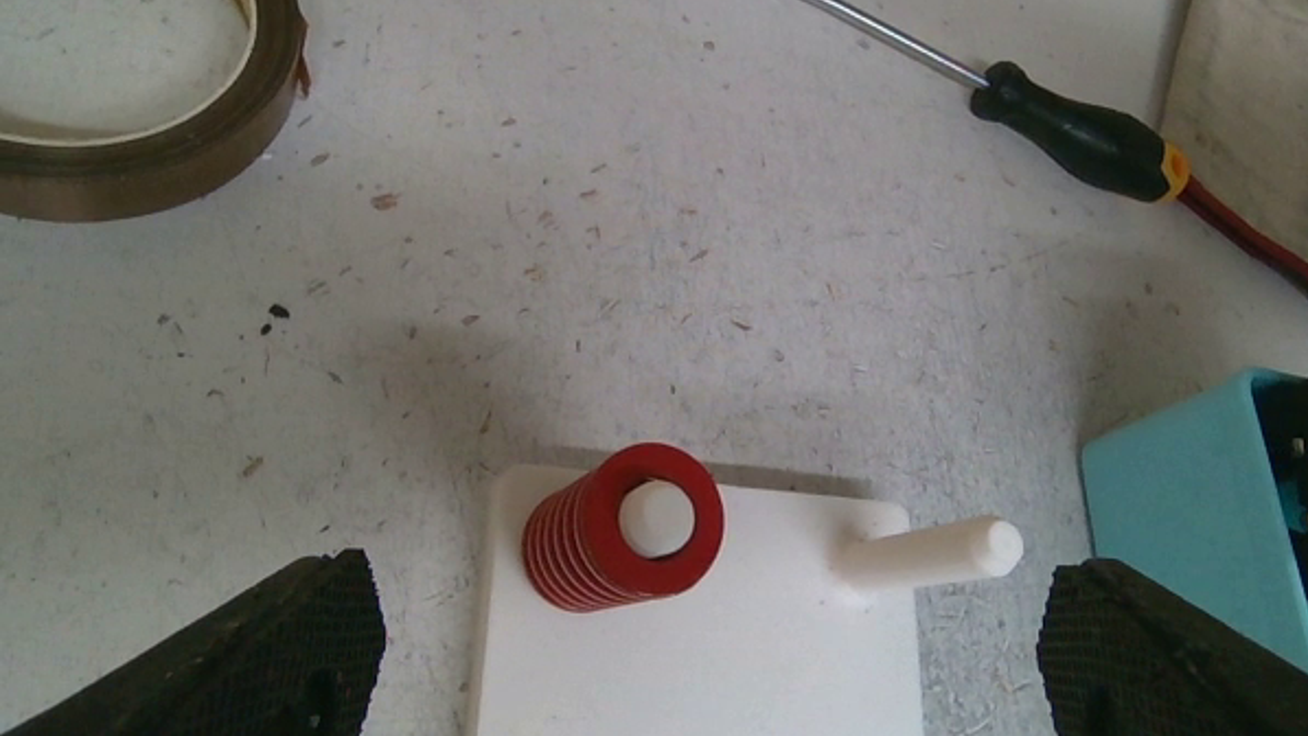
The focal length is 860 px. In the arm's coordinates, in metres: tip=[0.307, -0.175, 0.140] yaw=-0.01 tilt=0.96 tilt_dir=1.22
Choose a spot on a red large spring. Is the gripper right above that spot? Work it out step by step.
Red large spring: at (625, 529)
Where the gripper would land: (504, 657)
Error right in the picture ≈ 0.009 m
Error up in the picture ≈ 0.020 m
Picture right, in the arm's axes = (cos(yaw), sin(yaw)) = (cos(-0.01), sin(-0.01)) = (1.000, -0.010)
Picture up, in the arm's axes = (-sin(yaw), cos(yaw)) = (0.010, 1.000)
Move = error right * picture right + error up * picture up = 0.009 * (1.000, -0.010) + 0.020 * (0.010, 1.000) = (0.009, 0.020) m
Target = tip + move = (0.307, -0.175) + (0.009, 0.020) = (0.316, -0.155) m
Distance to move = sqrt(0.009^2 + 0.020^2) = 0.022 m
Lined up (within 0.02 m)? 0.022 >= 0.02, so no
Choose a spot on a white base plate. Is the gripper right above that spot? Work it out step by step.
White base plate: at (702, 715)
Where the gripper would land: (504, 657)
Error right in the picture ≈ 0.049 m
Error up in the picture ≈ -0.013 m
Picture right, in the arm's axes = (cos(yaw), sin(yaw)) = (cos(-0.01), sin(-0.01)) = (1.000, -0.010)
Picture up, in the arm's axes = (-sin(yaw), cos(yaw)) = (0.010, 1.000)
Move = error right * picture right + error up * picture up = 0.049 * (1.000, -0.010) + (-0.013) * (0.010, 1.000) = (0.049, -0.013) m
Target = tip + move = (0.307, -0.175) + (0.049, -0.013) = (0.356, -0.188) m
Distance to move = sqrt(0.049^2 + (-0.013)^2) = 0.051 m
Lined up (within 0.02 m)? 0.051 >= 0.02, so no
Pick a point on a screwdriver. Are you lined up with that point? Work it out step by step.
Screwdriver: at (1054, 125)
Where the gripper would land: (504, 657)
Error right in the picture ≈ 0.198 m
Error up in the picture ≈ 0.201 m
Picture right, in the arm's axes = (cos(yaw), sin(yaw)) = (cos(-0.01), sin(-0.01)) = (1.000, -0.010)
Picture up, in the arm's axes = (-sin(yaw), cos(yaw)) = (0.010, 1.000)
Move = error right * picture right + error up * picture up = 0.198 * (1.000, -0.010) + 0.201 * (0.010, 1.000) = (0.200, 0.199) m
Target = tip + move = (0.307, -0.175) + (0.200, 0.199) = (0.507, 0.024) m
Distance to move = sqrt(0.200^2 + 0.199^2) = 0.282 m
Lined up (within 0.02 m)? 0.282 >= 0.02, so no
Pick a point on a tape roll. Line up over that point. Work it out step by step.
Tape roll: at (134, 14)
Where the gripper would land: (504, 657)
Error right in the picture ≈ -0.112 m
Error up in the picture ≈ 0.154 m
Picture right, in the arm's axes = (cos(yaw), sin(yaw)) = (cos(-0.01), sin(-0.01)) = (1.000, -0.010)
Picture up, in the arm's axes = (-sin(yaw), cos(yaw)) = (0.010, 1.000)
Move = error right * picture right + error up * picture up = -0.112 * (1.000, -0.010) + 0.154 * (0.010, 1.000) = (-0.110, 0.155) m
Target = tip + move = (0.307, -0.175) + (-0.110, 0.155) = (0.197, -0.020) m
Distance to move = sqrt((-0.110)^2 + 0.155^2) = 0.190 m
Lined up already (within 0.02 m)? 0.190 >= 0.02, so no
